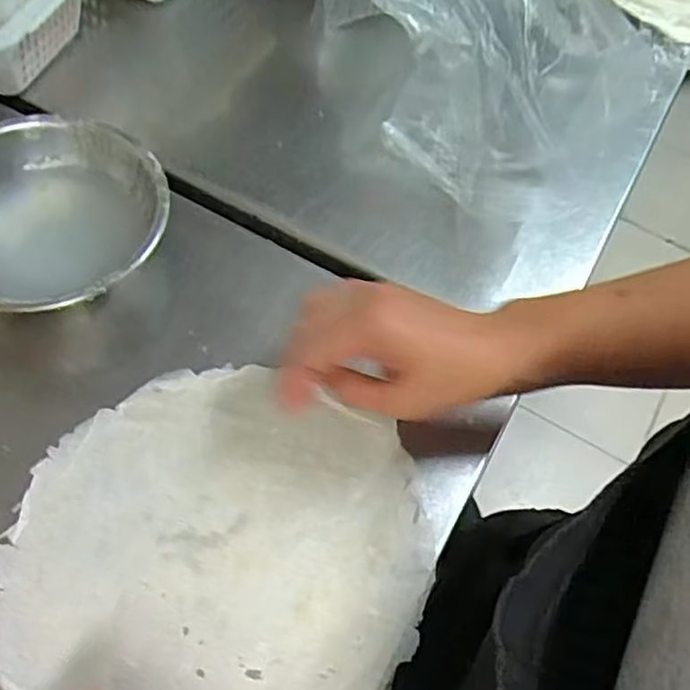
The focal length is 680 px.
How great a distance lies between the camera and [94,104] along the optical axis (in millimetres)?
582

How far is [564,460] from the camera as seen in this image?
77.7 centimetres

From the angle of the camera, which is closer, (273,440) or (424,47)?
(273,440)

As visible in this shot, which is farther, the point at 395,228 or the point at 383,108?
the point at 383,108

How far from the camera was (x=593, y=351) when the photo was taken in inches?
14.73

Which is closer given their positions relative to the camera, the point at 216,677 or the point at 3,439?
the point at 216,677

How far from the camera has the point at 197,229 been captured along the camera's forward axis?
0.487 metres

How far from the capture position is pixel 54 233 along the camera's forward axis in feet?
1.545

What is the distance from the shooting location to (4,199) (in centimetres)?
46.5

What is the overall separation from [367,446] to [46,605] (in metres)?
0.206

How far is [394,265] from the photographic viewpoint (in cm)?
50.7

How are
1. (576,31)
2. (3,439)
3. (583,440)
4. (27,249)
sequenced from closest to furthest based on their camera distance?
(3,439)
(27,249)
(576,31)
(583,440)

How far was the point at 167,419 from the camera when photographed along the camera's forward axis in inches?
16.50

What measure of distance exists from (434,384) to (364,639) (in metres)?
0.150

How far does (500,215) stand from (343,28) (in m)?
0.254

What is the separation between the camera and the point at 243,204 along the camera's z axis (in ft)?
1.715

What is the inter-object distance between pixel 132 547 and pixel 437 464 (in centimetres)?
19.2

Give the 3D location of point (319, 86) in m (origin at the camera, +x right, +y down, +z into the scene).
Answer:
(-0.025, -0.251, 0.679)

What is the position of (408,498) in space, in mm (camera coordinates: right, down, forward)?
(39, 95, 412)

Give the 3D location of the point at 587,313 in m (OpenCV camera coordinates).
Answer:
(0.132, -0.016, 0.372)

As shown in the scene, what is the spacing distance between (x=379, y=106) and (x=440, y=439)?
0.372 m

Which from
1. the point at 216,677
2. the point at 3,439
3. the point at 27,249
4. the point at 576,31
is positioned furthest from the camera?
the point at 576,31
